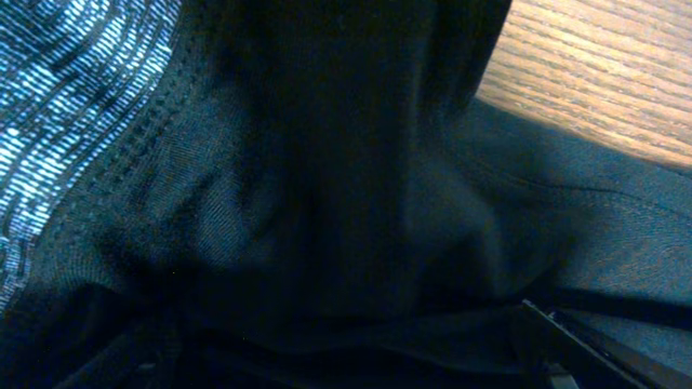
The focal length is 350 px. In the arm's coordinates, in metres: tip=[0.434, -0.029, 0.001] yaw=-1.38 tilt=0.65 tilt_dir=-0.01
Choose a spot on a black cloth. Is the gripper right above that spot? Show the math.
Black cloth: at (304, 237)
Spot straight below the gripper: (340, 313)
Gap right in the image ~ -0.011 m
Gap up in the image ~ 0.022 m
Image right, in the arm's axes = (cos(yaw), sin(yaw)) = (cos(-1.38), sin(-1.38)) = (0.190, -0.982)
Image up, in the arm's axes = (-sin(yaw), cos(yaw)) = (0.982, 0.190)
Move = gap right * image right + gap up * image up = -0.011 * (0.190, -0.982) + 0.022 * (0.982, 0.190) = (0.020, 0.015) m
Goal = tip + move = (0.434, -0.029) + (0.020, 0.015) = (0.454, -0.014) m
Length of the move = sqrt(0.020**2 + 0.015**2) = 0.025 m
Lined up (within 0.02 m)? 0.025 >= 0.02, so no
